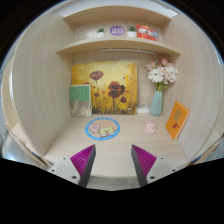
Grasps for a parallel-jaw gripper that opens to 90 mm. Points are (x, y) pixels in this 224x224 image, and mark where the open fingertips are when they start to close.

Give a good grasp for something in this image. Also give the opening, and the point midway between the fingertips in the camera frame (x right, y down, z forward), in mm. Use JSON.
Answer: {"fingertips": [[144, 127], [156, 129]], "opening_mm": 84, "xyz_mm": [238, 103, 502]}

